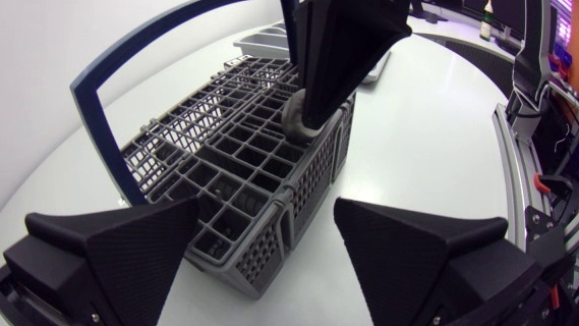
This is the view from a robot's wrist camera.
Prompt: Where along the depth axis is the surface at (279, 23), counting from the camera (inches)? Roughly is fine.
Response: 25 in

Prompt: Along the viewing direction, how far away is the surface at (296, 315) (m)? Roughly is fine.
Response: 0.18 m

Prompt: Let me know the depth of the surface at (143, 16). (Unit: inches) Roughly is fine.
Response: 18 in

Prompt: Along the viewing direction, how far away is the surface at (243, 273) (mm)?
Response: 124 mm

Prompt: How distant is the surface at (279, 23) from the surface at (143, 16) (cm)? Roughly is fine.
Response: 42 cm

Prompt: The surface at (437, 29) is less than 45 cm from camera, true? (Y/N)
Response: N

